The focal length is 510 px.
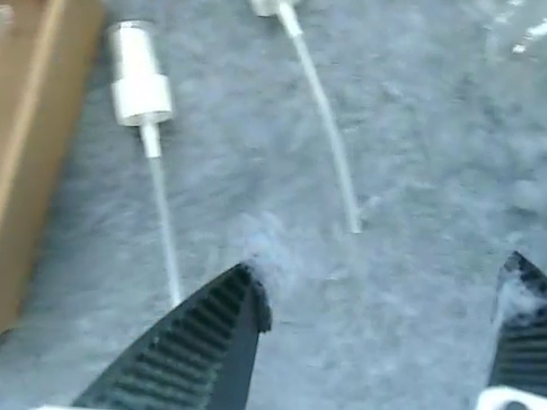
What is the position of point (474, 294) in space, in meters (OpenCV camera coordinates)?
(0.089, 0.040, 0.223)

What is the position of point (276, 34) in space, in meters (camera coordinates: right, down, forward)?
(0.002, -0.076, 0.226)

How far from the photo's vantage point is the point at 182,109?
0.761 ft

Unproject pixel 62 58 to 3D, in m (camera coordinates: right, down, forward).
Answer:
(-0.083, -0.058, 0.203)

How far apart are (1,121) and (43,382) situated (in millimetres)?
122

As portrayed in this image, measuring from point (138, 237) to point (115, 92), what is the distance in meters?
0.07

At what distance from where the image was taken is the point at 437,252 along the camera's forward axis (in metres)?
0.22

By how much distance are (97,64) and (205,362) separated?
0.587 ft

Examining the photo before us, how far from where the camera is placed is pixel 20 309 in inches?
9.40

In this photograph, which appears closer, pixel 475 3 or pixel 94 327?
pixel 475 3

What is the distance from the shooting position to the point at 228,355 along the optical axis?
0.10m

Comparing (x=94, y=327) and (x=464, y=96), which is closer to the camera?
(x=464, y=96)

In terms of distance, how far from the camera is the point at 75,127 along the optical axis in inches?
9.15

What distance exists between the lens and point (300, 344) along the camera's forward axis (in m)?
0.23

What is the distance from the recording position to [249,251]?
9.14 inches

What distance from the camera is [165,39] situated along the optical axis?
231 mm

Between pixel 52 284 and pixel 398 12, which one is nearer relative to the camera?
pixel 398 12

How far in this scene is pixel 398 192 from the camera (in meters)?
0.22

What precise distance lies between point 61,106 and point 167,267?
83 mm

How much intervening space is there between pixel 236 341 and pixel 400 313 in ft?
0.46

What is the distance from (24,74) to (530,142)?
0.23 m
